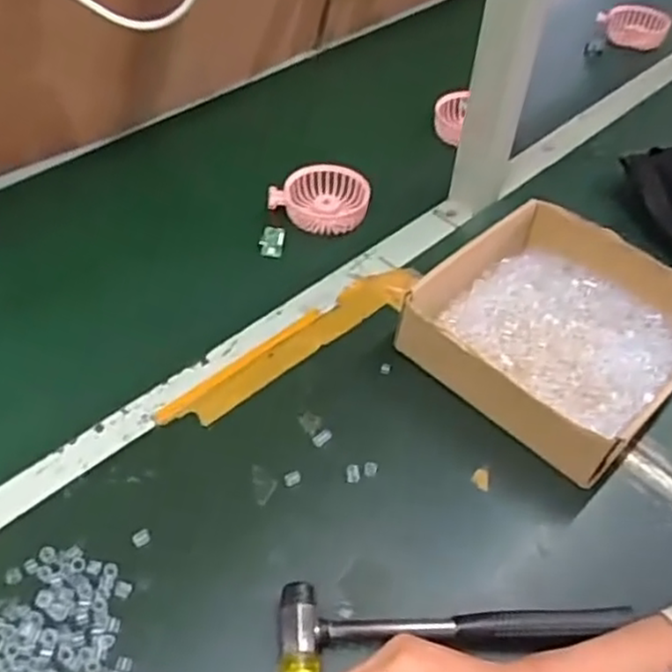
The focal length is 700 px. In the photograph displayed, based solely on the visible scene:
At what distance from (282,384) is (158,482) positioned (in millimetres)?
127

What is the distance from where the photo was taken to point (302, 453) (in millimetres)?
539

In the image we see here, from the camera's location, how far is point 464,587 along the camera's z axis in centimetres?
47.6

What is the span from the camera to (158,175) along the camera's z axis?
2.849 ft

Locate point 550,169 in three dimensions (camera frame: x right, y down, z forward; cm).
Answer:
(24.7, -19.1, 81.7)

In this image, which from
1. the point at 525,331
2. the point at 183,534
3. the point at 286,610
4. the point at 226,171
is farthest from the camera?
the point at 226,171

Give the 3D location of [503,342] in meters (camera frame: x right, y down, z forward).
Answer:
(0.148, 0.006, 0.616)

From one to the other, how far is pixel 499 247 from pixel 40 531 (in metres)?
0.454

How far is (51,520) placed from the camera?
49.2 centimetres

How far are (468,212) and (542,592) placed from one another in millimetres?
417

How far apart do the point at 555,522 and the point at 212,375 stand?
297 mm

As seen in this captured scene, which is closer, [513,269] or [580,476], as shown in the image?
[580,476]

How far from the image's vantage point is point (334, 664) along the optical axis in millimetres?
441

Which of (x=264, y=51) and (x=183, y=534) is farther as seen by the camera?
(x=264, y=51)

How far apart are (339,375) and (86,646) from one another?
0.896 ft

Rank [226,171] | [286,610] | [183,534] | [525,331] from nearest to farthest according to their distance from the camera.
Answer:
[286,610]
[183,534]
[525,331]
[226,171]

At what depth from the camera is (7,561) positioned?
469 millimetres

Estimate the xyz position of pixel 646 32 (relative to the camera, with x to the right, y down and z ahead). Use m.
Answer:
(0.452, -0.442, 1.038)

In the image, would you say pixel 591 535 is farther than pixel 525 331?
No

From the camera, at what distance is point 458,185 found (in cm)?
75.6

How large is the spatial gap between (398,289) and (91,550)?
1.143 ft

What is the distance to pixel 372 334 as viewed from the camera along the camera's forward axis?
0.630 metres

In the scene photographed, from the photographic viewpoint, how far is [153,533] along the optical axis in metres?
0.490
